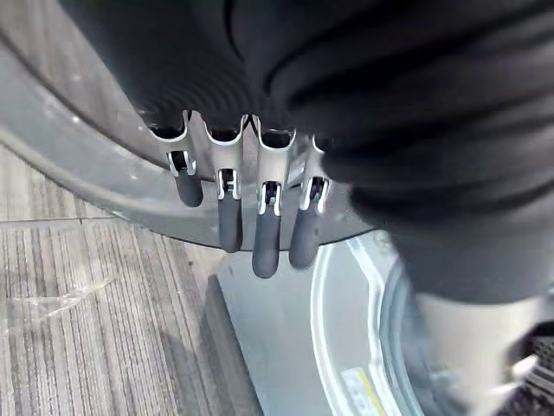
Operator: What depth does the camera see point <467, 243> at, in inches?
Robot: Point <467, 243> sits about 3.2 inches away.
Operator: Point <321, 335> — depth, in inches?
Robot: I'd estimate 13.5 inches.
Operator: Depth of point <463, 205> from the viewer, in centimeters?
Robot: I'd say 7.1 centimeters.
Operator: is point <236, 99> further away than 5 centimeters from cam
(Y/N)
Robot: Y
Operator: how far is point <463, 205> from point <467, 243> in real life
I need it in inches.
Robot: Straight line: 0.7 inches.
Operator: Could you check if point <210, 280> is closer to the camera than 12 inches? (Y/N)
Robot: N
